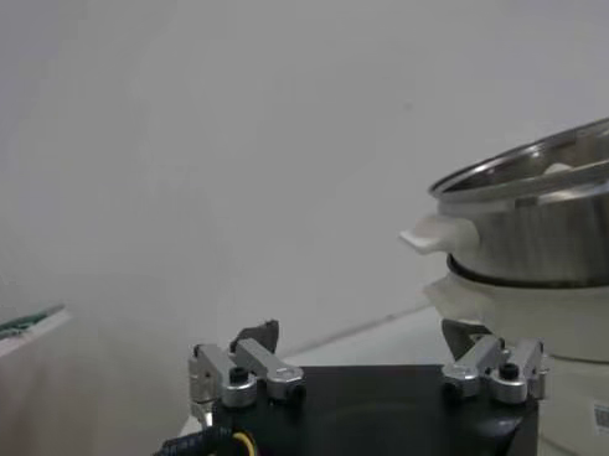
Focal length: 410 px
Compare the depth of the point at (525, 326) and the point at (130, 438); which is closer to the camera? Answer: The point at (525, 326).
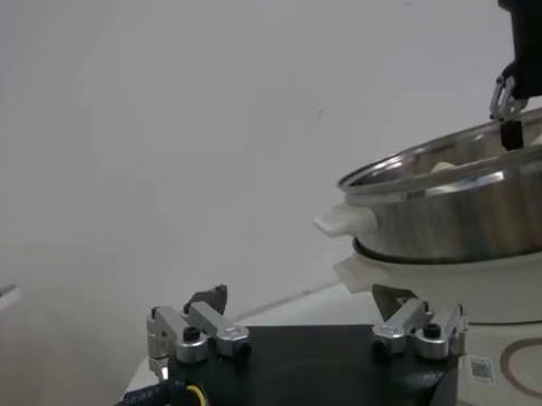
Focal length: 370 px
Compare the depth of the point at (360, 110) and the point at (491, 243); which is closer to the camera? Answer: The point at (491, 243).
